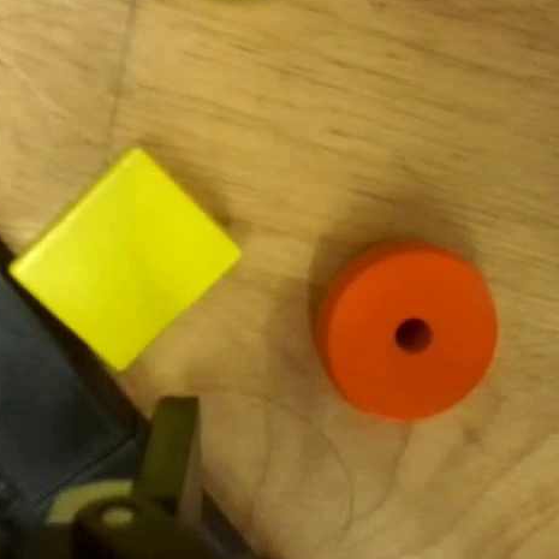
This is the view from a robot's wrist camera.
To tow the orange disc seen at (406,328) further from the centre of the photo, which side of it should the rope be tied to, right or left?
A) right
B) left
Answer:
A) right
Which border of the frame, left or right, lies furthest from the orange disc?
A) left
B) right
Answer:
A) left
